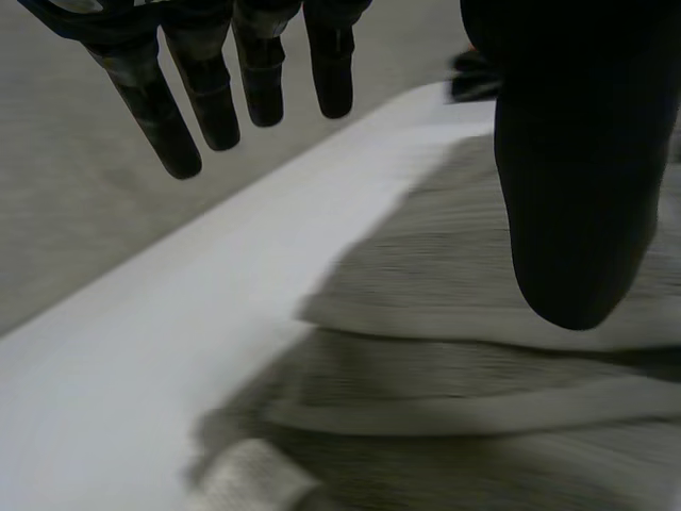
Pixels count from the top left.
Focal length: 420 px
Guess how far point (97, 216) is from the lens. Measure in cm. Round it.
Maybe 60 cm.
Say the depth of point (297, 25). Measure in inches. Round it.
About 29 in.
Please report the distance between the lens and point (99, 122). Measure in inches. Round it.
Looks like 23 in.
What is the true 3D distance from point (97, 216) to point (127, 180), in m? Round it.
Just about 0.07 m.
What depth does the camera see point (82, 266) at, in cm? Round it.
Close to 60 cm.
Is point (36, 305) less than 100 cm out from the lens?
Yes
